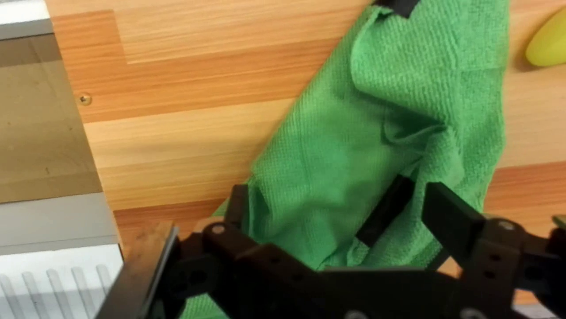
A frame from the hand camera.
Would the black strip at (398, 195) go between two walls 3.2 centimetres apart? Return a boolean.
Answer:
True
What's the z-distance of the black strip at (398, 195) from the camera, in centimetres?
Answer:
19.7 centimetres
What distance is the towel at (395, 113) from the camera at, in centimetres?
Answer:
18.7 centimetres
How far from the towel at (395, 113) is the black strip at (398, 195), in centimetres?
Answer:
5.0 centimetres
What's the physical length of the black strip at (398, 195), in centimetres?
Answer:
4.9 centimetres
